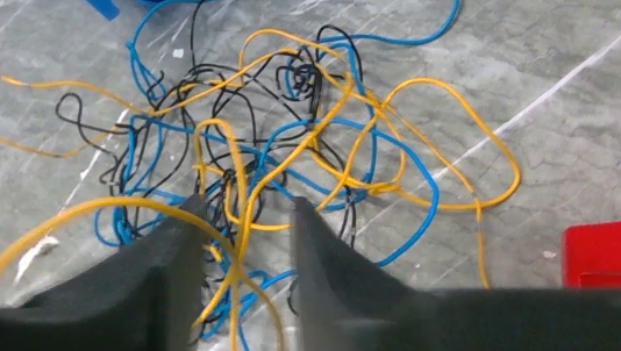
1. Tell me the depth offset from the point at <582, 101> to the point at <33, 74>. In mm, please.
The point at <33, 74> sits 88 millimetres further back.
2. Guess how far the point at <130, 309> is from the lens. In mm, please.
Close to 67 millimetres.
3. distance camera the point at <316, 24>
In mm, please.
Approximately 252 millimetres.
